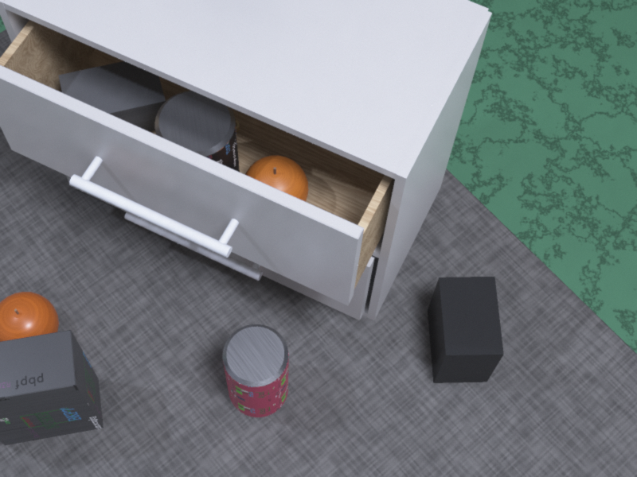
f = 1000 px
Euclidean the block at column 464, row 329–the box at column 46, row 389 - 42.3 centimetres
measured depth of the point at column 410, row 106 - 87.1 centimetres
lens-to-can at column 256, row 370 distance - 98.8 centimetres
estimated depth of the block at column 464, row 329 - 104.0 centimetres
relative depth the point at column 558, row 261 wrt the point at column 486, row 459 - 89.5 centimetres
the box at column 46, row 389 distance from viewpoint - 93.7 centimetres
the point at column 14, row 331 depth from viewpoint - 106.1 centimetres
